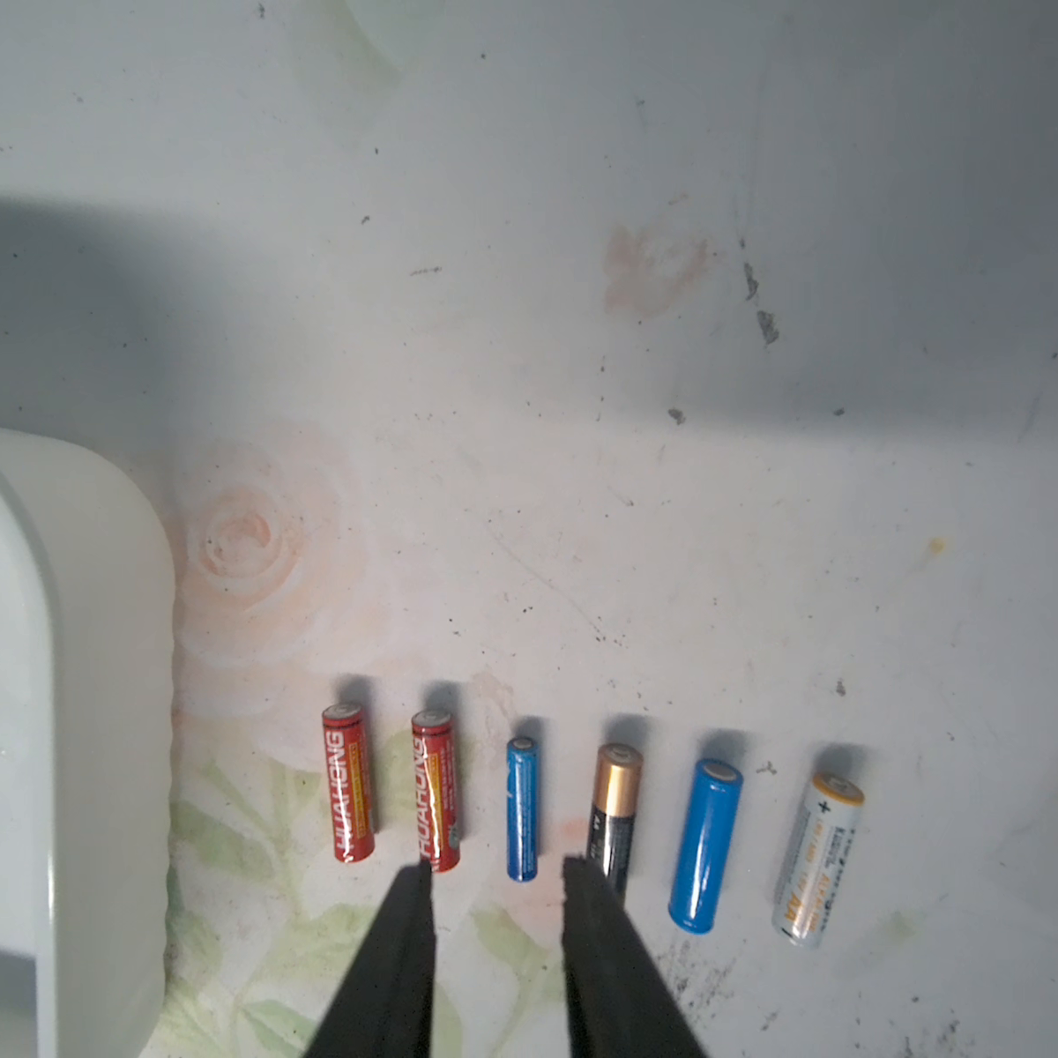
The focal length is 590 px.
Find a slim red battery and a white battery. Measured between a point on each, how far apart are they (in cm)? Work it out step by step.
Slim red battery: at (343, 718), depth ≈ 19.1 cm
White battery: at (830, 809), depth ≈ 17.4 cm
Gap in the image plane ≈ 14.8 cm
Depth gap = 19.1 - 17.4 = 1.7 cm
Distance = √(gap in the image plane² + depth gap²) = √(14.8² + 1.7²) = 14.9 cm
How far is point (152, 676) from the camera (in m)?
0.189
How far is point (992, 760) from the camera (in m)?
0.177
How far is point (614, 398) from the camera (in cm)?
17.6
